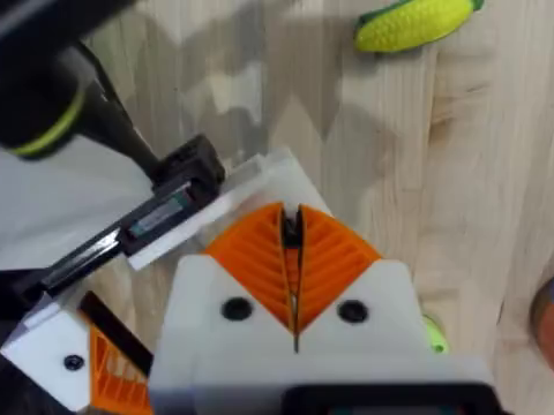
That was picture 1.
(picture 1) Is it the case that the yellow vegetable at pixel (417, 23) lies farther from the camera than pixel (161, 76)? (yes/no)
No
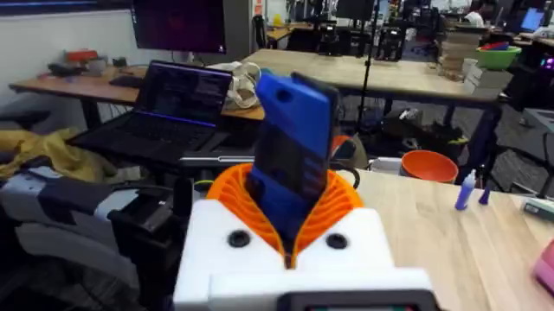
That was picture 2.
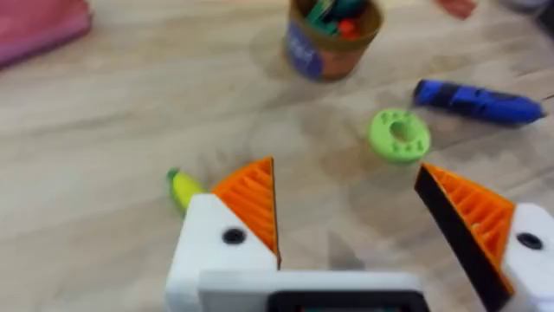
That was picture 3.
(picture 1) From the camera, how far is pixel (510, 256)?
Roughly 0.395 m.
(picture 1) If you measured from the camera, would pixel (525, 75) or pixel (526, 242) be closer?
Going with pixel (525, 75).
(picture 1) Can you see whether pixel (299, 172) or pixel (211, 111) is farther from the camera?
The farther one is pixel (211, 111).
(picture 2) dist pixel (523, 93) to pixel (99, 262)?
roughly 4.777 m
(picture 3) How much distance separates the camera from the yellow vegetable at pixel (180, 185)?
0.359 m.
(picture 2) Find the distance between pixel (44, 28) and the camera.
I'd estimate 1.636 m.
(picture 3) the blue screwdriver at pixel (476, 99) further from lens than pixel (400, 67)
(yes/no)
No
